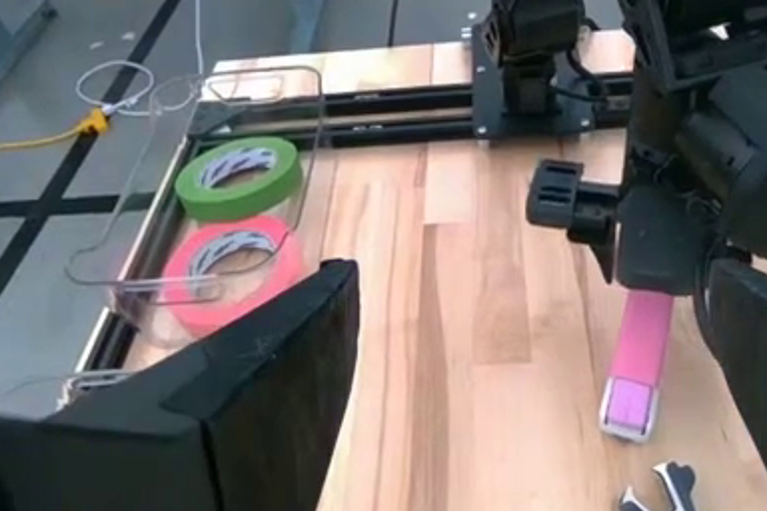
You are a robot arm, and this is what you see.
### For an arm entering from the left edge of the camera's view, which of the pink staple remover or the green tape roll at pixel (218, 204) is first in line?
The green tape roll.

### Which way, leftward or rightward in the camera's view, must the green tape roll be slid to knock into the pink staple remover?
Rightward.

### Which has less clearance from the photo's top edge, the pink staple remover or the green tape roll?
The green tape roll.

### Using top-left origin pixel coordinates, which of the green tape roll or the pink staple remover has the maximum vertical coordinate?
The pink staple remover.

